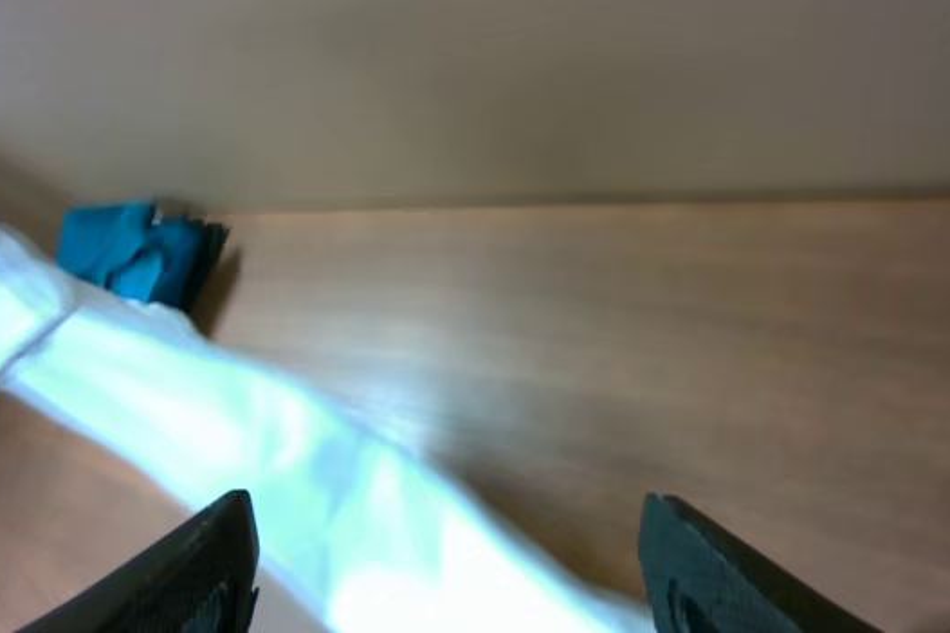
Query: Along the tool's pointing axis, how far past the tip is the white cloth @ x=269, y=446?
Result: Estimated 146mm.
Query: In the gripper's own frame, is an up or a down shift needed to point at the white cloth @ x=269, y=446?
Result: Shift down.
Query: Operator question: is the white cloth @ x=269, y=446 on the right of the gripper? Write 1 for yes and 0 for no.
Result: 0
